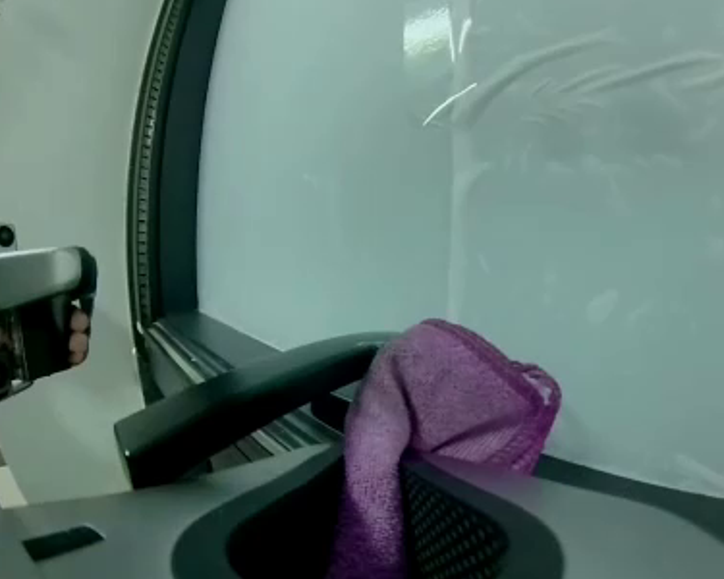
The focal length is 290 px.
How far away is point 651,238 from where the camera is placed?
91 mm

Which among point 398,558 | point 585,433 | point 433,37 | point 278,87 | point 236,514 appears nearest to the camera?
point 236,514

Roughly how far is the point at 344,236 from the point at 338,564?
0.616ft

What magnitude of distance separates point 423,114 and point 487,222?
0.078 m

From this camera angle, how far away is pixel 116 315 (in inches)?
16.62

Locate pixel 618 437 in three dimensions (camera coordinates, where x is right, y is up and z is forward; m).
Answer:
(0.122, -0.070, 0.100)

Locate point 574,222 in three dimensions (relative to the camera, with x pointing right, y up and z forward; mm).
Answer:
(97, 32, 113)

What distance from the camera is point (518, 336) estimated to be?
0.134m

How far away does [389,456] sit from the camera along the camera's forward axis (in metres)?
0.092

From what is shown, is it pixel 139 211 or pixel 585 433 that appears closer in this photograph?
pixel 585 433

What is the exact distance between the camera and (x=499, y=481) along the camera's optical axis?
71mm

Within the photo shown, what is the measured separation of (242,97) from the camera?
30.7 cm

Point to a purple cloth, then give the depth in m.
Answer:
[433, 396], 0.103 m

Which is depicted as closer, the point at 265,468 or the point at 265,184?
the point at 265,468

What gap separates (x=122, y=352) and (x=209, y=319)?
227 mm

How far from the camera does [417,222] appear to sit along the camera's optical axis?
16.9 cm

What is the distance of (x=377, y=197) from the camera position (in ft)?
0.616

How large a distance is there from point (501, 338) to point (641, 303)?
7.0cm

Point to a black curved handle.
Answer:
[221, 400]
